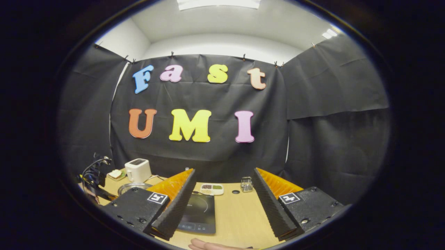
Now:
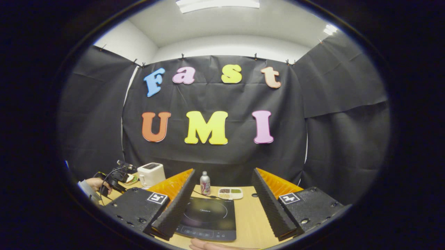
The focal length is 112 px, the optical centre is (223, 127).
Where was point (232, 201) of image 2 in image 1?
[213, 197]
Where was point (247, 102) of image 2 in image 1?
[231, 102]
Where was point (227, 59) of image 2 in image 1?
[215, 59]
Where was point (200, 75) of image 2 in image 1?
[187, 74]
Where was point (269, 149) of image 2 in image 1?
[250, 148]
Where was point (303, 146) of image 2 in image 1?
[284, 146]
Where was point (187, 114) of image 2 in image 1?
[172, 111]
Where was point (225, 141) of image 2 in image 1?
[207, 139]
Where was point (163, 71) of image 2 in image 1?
[152, 68]
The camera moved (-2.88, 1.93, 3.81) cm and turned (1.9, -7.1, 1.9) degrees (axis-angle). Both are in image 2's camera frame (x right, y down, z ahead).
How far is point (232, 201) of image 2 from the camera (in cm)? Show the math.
In image 1: (213, 197)
Lens distortion: too large to triangulate
Estimated depth ≈ 47.5 cm
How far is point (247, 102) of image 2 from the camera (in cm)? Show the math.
In image 1: (231, 102)
Lens distortion: too large to triangulate
Estimated depth ≈ 93.9 cm
